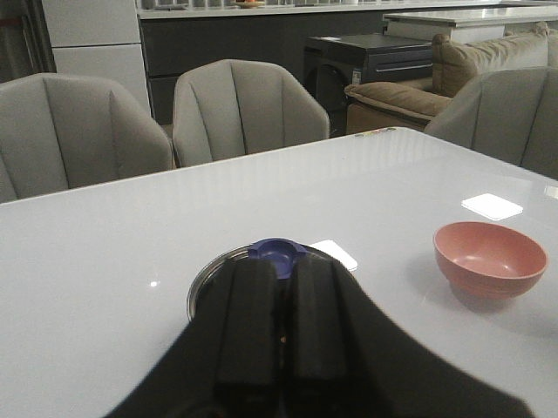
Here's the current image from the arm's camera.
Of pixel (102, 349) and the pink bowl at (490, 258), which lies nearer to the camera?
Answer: pixel (102, 349)
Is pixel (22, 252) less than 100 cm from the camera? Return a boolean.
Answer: True
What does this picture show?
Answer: It shows a dark gripper over a shiny white table, above a dark round container with a blue object in it, with a pinkish bowl to the right and padded chairs around the far side.
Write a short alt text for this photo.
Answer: A robot gripper reaches over a white table holding two round containers, with padded chairs behind it.
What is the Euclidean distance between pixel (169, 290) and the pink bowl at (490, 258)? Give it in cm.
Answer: 43.8
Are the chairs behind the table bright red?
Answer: No, they are a grey-beige colour.
